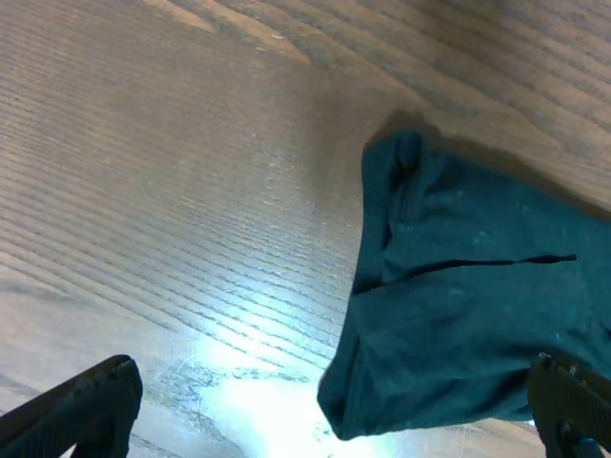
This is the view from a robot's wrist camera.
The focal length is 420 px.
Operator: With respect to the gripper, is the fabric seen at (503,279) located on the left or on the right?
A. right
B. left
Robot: A.
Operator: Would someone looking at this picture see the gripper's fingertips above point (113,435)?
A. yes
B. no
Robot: A.
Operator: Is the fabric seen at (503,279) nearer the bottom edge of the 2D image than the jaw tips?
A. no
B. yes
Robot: A.
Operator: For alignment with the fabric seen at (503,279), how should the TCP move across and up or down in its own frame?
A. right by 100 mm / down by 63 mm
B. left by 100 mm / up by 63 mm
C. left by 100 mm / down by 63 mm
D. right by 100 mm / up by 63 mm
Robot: A.
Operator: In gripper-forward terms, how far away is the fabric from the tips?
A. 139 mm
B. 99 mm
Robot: A.
